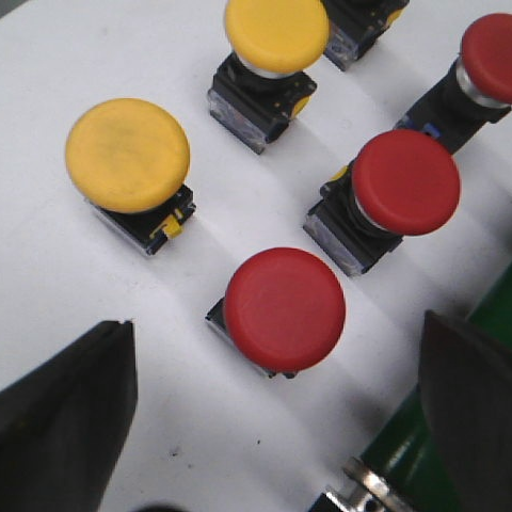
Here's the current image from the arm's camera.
Prompt: If I tell a helper to swap the yellow button at pixel (x=126, y=146) with the red button at pixel (x=283, y=306), in which direction would they carry the yellow button at pixel (x=126, y=146) across the image, right or left?
Response: Right.

Prompt: If the two objects switched spots, which would shift left in the camera's view, the yellow button at pixel (x=126, y=146) or the red button at pixel (x=283, y=306)?
Response: The red button.

Prompt: If rows were numbered upward starting from the bottom edge, which of the yellow button at pixel (x=126, y=146) or the red button at pixel (x=283, y=306) would be in a lower-numbered row?
Response: The red button.

